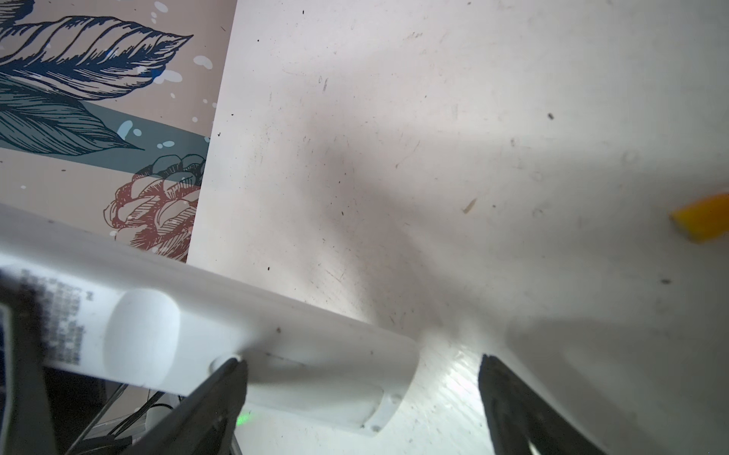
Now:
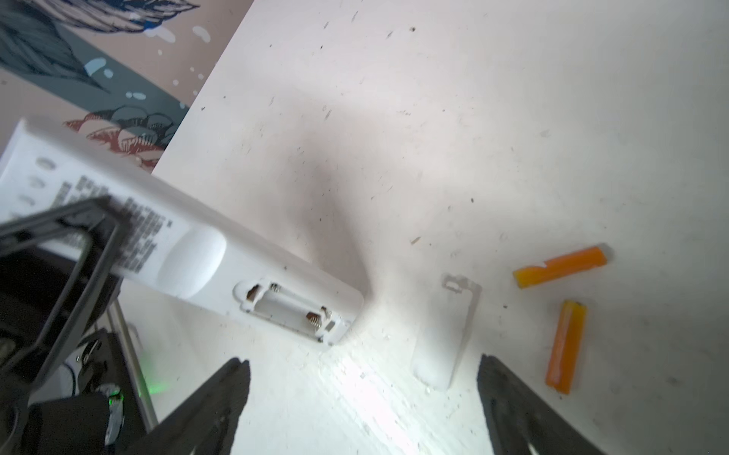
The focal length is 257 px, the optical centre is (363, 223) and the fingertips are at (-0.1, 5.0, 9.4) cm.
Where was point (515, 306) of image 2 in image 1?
[689, 276]
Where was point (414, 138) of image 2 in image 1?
[434, 63]
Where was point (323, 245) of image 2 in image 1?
[352, 243]
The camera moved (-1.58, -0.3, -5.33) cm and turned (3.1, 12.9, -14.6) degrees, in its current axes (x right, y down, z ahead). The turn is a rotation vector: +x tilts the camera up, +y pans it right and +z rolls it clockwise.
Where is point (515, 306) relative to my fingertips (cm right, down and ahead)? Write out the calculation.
In image 1: (689, 276)
Lens distortion: small
With the camera's turn undone = (689, 276) rotated by (-3.1, -12.9, 14.6) degrees = (555, 338)
Parallax in x = 555 - 515 = 40 px
Pixels from centre = 555 - 363 = 192 px
Depth = (focal length * move right - pixels from centre * move ahead) / parallax = (257 * (-1.58) - 192 * (-5.33)) / 40 = (-406.06 - (-1023.36)) / 40 = 617.3 / 40 = 15.4 cm
Right of the camera ≈ 9.2 cm
Down from the camera ≈ 4.6 cm
From the fingertips = (right, down, depth) - fingertips = (9.2, 4.6, 15.4) - (-0.1, 5.0, 9.4) = (9.3, -0.4, 6.0) cm
Between the fingers? no
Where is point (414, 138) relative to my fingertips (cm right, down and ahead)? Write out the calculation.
In image 1: (434, 63)
Lens distortion: small
With the camera's turn undone = (434, 63) rotated by (-3.1, -12.9, 14.6) degrees = (407, 103)
Parallax in y = 103 - 138 = -35 px
Pixels from centre = 103 - 223 = -120 px
Depth = (focal length * move down - pixels from centre * move ahead) / parallax = (257 * (-0.3) - (-120) * (-5.33)) / (-35) = (-77.1 - 639.6) / (-35) = -716.7 / (-35) = 20.5 cm
Right of the camera ≈ 4.1 cm
Down from the camera ≈ -6.4 cm
From the fingertips = (right, down, depth) - fingertips = (4.1, -6.4, 20.5) - (-0.1, 5.0, 9.4) = (4.2, -11.4, 11.1) cm
Between the fingers? no
